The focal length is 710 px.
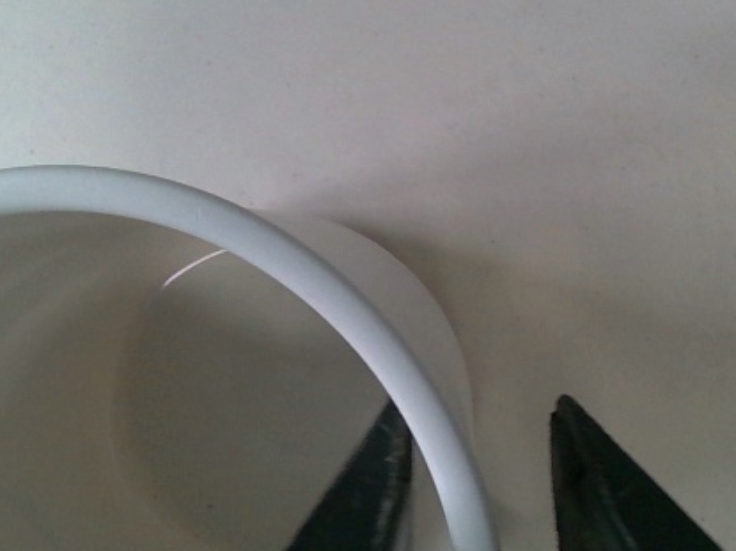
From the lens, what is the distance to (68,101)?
0.551 ft

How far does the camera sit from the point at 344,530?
0.236 ft

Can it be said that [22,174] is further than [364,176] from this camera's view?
No

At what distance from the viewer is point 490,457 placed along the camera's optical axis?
157mm

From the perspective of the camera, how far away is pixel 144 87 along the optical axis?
0.165m

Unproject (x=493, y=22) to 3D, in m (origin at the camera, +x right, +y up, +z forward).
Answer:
(0.028, 0.056, 0.152)

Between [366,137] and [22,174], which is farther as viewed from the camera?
[366,137]

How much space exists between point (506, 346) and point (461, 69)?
6.2 centimetres

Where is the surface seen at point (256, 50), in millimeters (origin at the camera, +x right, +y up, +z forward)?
(-25, 51, 161)

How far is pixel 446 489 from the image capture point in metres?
0.071

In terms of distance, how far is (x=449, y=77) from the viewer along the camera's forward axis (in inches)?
6.08

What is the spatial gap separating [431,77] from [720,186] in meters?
0.067

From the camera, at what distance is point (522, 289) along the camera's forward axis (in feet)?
0.506

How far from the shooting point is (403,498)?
82 millimetres

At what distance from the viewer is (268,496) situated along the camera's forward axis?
0.537 ft

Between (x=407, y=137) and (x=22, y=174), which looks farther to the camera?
(x=407, y=137)

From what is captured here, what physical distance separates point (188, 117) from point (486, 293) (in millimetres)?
79

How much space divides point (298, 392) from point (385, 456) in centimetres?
8.1

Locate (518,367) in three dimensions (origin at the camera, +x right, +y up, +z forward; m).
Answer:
(0.033, -0.020, 0.155)

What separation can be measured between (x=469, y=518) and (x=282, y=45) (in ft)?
0.396

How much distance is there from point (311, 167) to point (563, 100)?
5.8 cm
